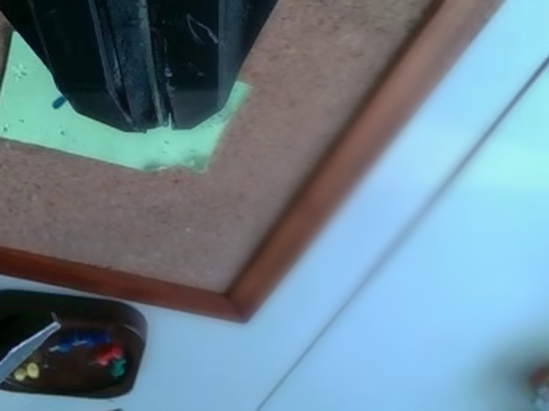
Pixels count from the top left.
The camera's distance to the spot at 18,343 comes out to 20.6 cm.
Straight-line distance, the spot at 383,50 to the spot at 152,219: 11.8 cm.
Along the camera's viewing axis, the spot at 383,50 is 20.9 cm out.
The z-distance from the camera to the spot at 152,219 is 26.5 cm.
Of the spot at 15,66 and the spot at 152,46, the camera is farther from the spot at 15,66.
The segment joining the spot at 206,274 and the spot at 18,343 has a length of 10.7 cm.
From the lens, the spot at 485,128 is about 25.9 cm away.
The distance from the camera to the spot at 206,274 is 29.7 cm.
